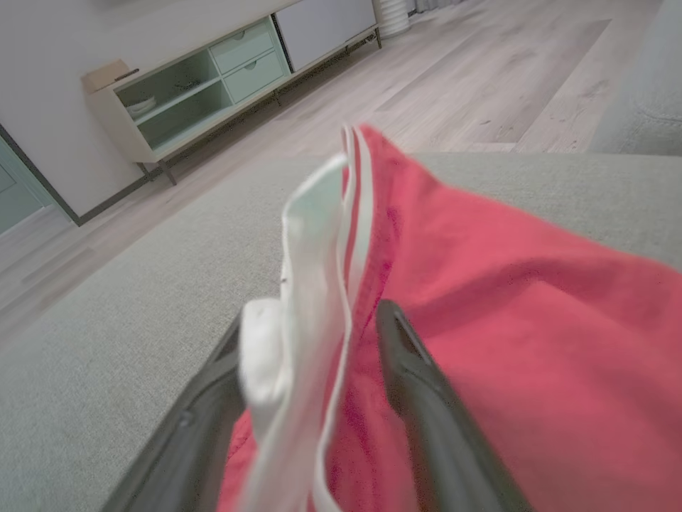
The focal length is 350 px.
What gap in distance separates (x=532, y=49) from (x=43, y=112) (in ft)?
7.636

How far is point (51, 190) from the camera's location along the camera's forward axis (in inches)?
68.58

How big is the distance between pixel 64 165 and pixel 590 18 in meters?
2.708

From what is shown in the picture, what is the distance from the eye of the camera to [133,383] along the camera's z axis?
0.211m

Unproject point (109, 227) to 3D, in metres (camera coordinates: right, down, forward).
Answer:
(-1.159, -0.147, 1.677)

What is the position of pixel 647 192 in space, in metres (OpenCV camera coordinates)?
(0.172, -0.035, 0.207)

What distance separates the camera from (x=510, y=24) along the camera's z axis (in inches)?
83.21

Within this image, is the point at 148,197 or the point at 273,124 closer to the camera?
the point at 148,197

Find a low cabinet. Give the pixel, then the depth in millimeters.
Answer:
(193, 92), 1822 millimeters

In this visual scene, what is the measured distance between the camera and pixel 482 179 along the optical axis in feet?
0.889

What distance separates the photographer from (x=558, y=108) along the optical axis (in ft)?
3.785

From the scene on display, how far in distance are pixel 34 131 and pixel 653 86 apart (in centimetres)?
227.8

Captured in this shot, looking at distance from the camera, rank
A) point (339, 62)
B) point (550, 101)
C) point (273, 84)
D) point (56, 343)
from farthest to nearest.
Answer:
1. point (339, 62)
2. point (273, 84)
3. point (550, 101)
4. point (56, 343)

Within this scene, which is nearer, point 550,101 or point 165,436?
point 165,436

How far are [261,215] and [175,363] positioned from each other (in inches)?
6.65

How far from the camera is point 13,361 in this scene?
30.2cm

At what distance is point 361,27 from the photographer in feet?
8.398

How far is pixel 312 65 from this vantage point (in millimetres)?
2283
